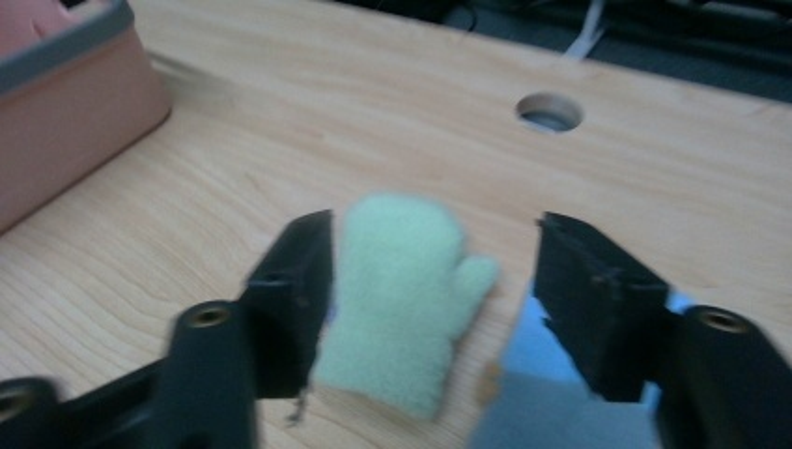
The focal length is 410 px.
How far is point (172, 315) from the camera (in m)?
0.22
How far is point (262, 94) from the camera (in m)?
0.35
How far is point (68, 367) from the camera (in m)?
0.20
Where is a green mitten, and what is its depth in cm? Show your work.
Pixel: (413, 285)
Opposite edges: (370, 395), (435, 204)
Size in the image = sqrt((435 - 370)^2 + (395 - 204)^2) = 202 px
Actual size ≈ 10.4 cm
Depth = focal length * actual size / size in the image = 410 * 10.4 / 202 = 21.1 cm
